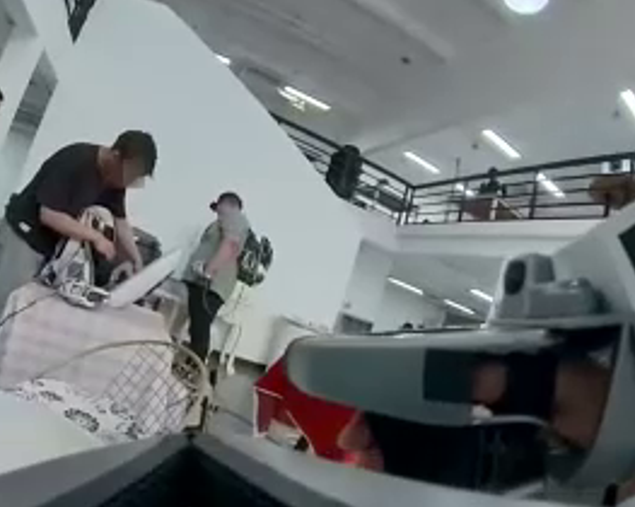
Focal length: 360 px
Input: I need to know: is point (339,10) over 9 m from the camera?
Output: No
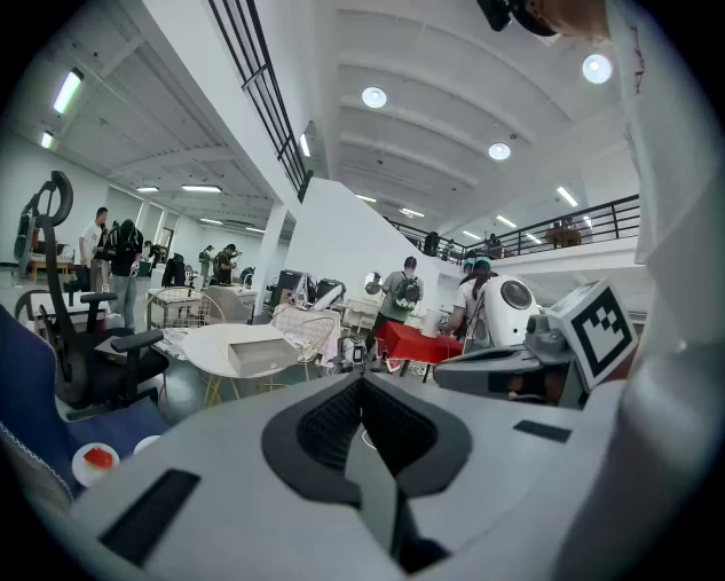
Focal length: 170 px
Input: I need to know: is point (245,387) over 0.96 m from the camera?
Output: Yes
